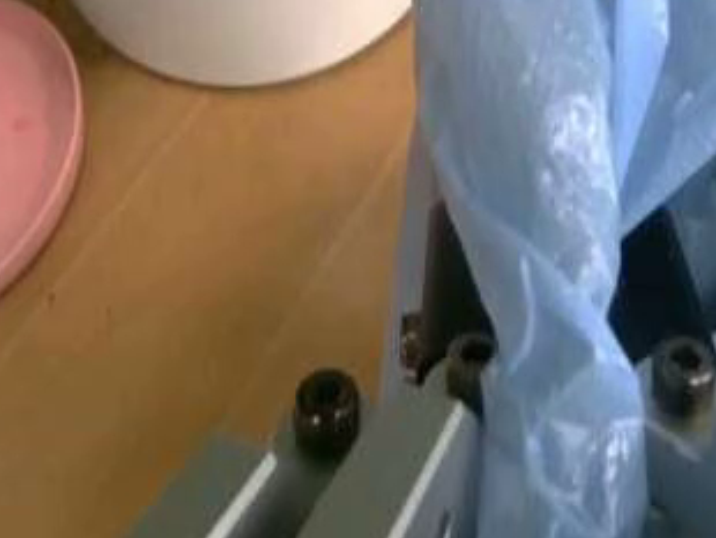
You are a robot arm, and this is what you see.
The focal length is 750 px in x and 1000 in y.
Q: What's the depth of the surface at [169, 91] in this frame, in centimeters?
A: 59.2 cm
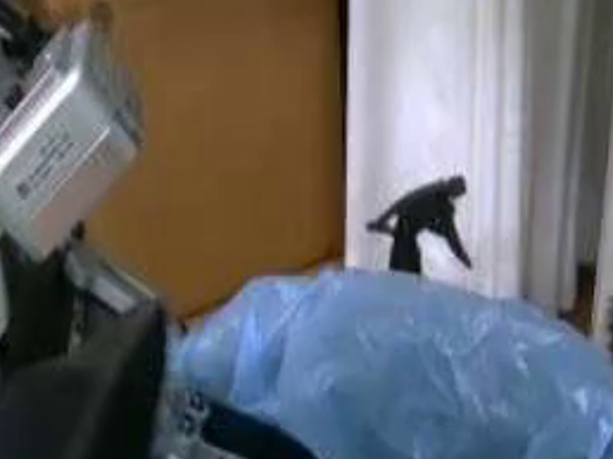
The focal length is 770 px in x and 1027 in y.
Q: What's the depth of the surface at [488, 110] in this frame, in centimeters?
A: 77.0 cm
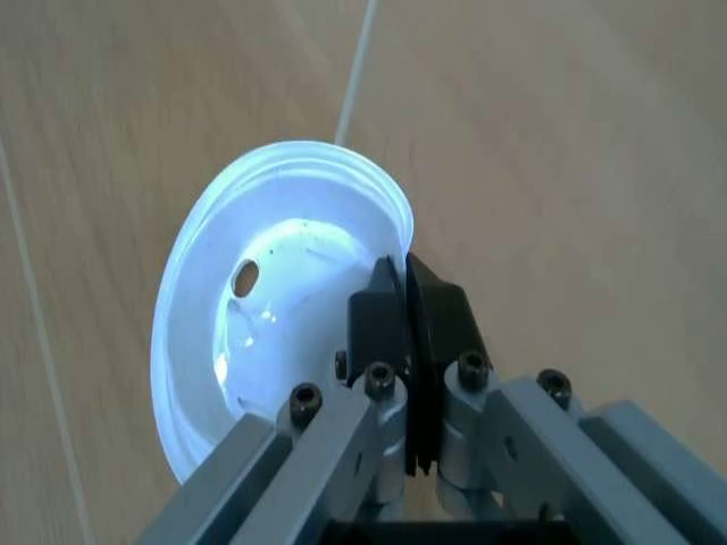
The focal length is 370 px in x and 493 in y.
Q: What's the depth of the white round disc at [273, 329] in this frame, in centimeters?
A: 15.2 cm
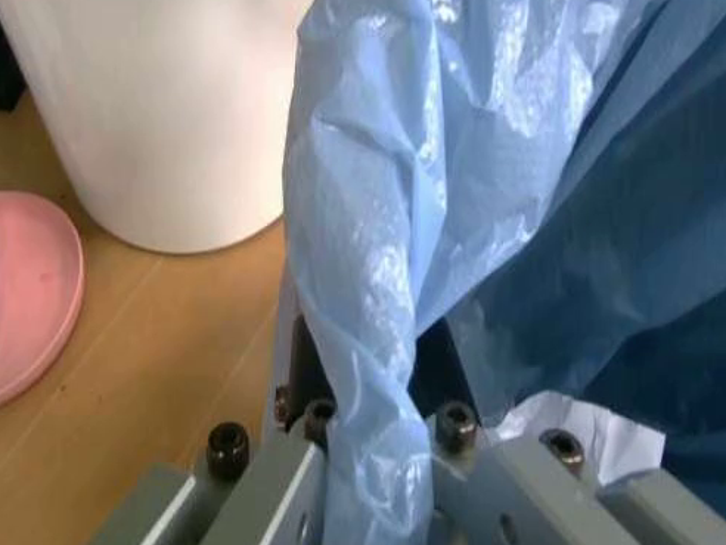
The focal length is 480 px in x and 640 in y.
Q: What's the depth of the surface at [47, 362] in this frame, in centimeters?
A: 46.5 cm
